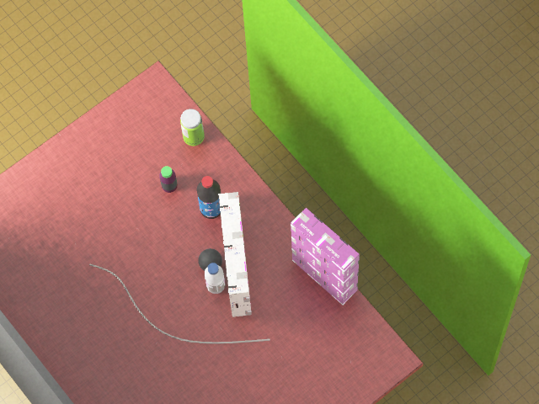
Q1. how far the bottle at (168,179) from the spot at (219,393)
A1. Roughly 0.62 meters

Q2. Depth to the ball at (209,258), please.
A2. Roughly 4.82 meters

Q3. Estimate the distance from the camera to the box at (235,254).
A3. Roughly 4.69 meters

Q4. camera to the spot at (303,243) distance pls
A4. Roughly 4.67 meters

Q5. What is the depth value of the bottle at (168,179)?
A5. Roughly 4.89 meters

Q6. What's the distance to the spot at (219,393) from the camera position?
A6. Roughly 4.75 meters

